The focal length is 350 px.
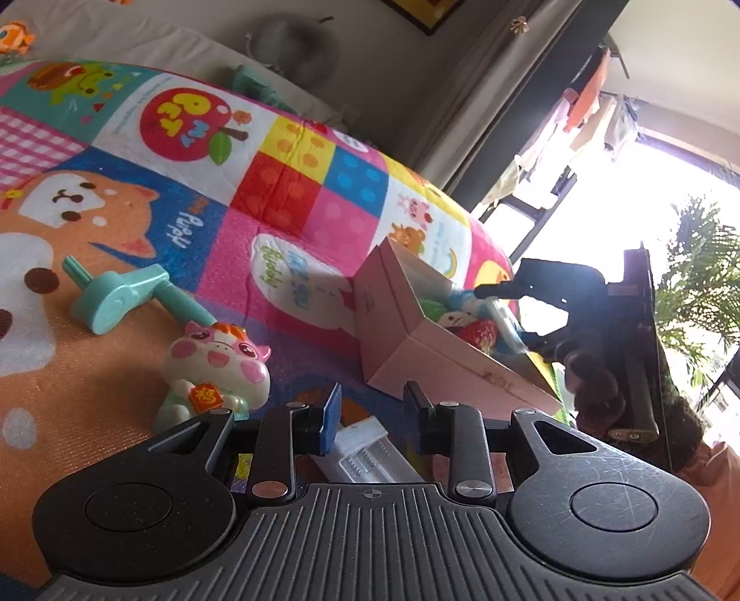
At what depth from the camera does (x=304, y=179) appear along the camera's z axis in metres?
0.427

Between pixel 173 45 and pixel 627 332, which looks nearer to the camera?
pixel 627 332

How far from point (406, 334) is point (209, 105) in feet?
1.272

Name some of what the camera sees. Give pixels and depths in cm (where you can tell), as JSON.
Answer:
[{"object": "teal toy", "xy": [118, 301], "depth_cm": 13.2}, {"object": "pig figurine", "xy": [215, 372], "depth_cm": 12.7}, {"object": "red foil egg", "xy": [479, 331]}, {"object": "white plastic case", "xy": [370, 456], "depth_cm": 18.0}, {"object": "open pink box", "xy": [407, 356], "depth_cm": 24.2}]

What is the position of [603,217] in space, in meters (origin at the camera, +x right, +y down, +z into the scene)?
(1.757, -0.666, 2.138)

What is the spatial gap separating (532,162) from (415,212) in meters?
2.302

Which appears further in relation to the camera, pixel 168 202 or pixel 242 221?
pixel 242 221

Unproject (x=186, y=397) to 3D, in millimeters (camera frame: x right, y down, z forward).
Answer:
(-70, 35, 115)

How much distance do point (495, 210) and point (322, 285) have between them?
3297 mm

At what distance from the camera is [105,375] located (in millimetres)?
117

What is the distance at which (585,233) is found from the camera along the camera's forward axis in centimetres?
227.5

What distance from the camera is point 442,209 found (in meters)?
0.589

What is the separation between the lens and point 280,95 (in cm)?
82.9

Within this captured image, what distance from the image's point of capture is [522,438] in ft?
0.261

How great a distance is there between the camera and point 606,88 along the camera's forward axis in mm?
1620

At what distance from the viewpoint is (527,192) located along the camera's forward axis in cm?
267.1

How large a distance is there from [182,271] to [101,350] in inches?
4.04
